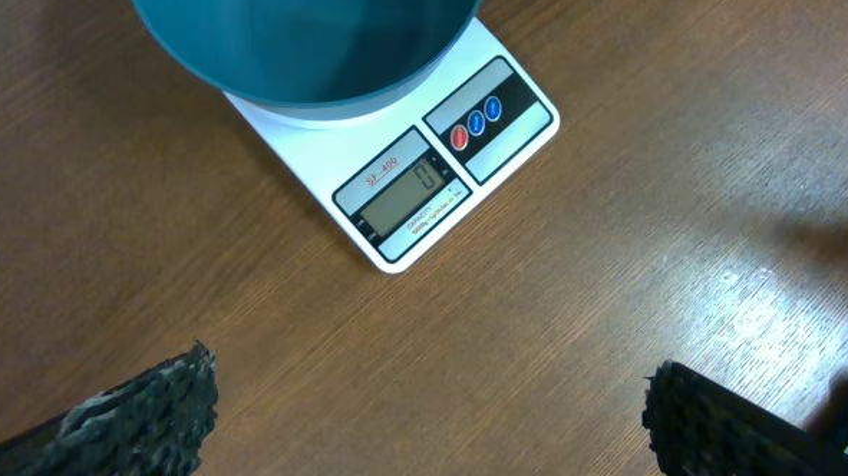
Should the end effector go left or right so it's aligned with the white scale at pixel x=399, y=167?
Left
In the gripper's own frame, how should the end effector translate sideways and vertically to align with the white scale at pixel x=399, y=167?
Left 2.5 cm, then down 2.5 cm
